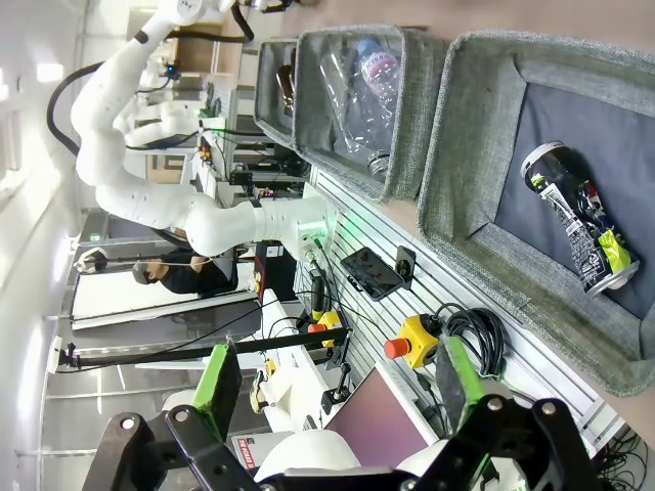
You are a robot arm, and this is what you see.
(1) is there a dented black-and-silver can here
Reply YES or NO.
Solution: YES
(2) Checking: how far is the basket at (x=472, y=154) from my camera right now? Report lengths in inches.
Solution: about 14.9 in
